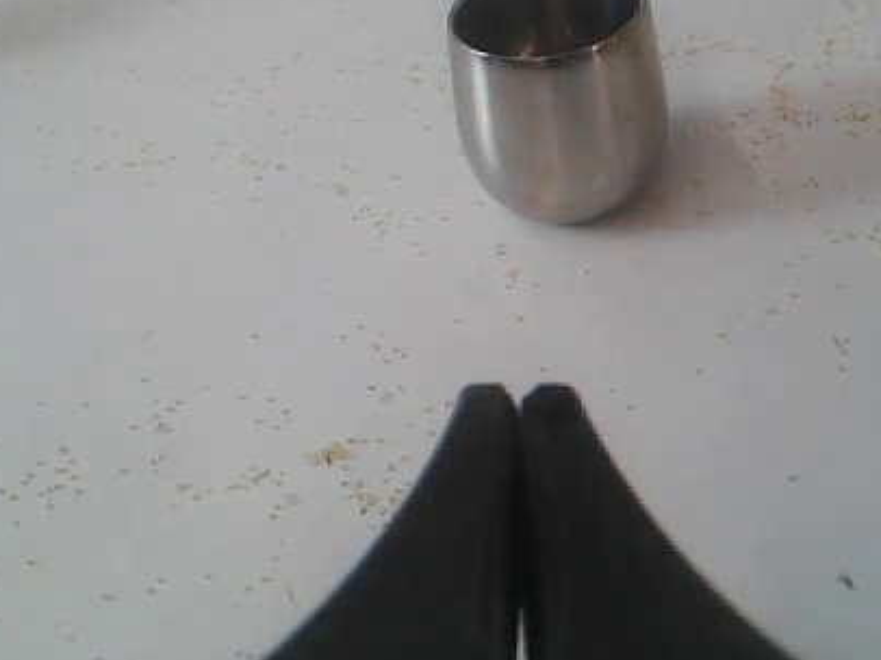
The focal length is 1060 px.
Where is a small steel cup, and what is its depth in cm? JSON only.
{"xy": [552, 35], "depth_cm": 39.1}
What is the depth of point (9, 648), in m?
0.27
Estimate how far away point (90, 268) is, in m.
0.40
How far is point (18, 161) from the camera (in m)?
0.47
